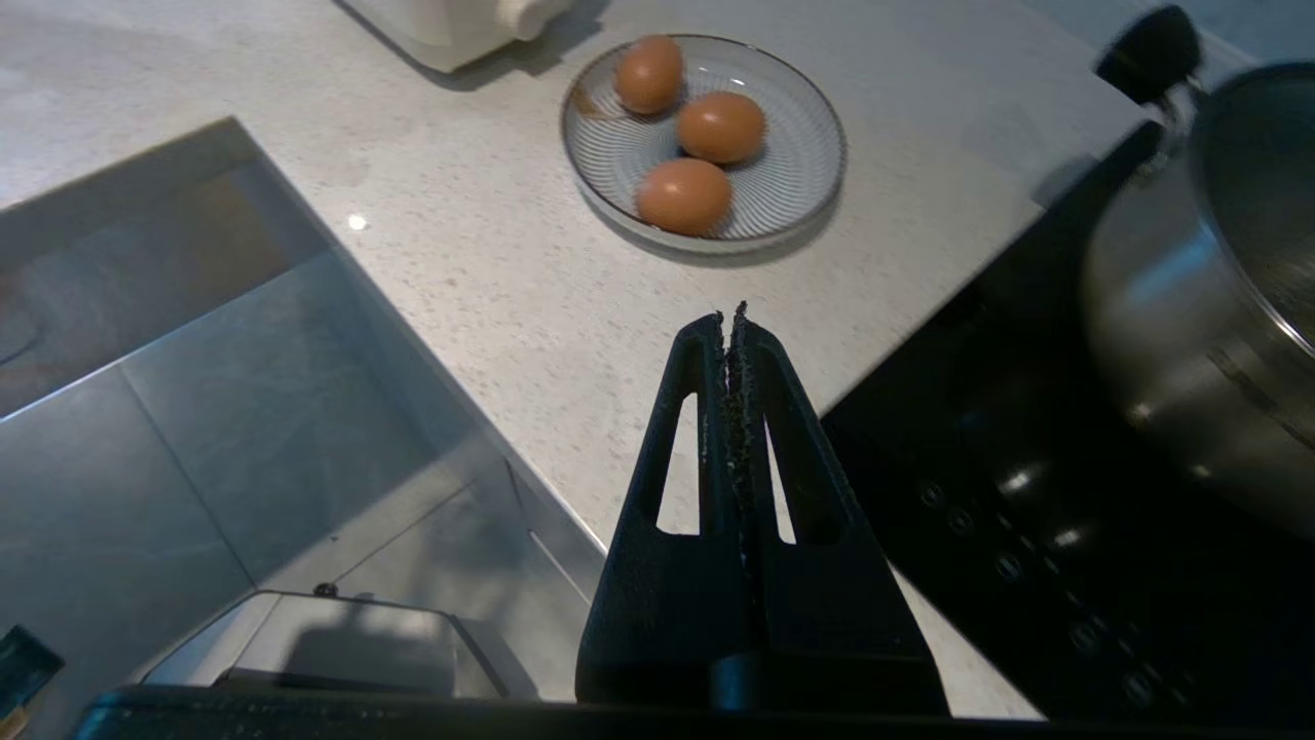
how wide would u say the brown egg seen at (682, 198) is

5.2cm

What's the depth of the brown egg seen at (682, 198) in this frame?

37.4cm

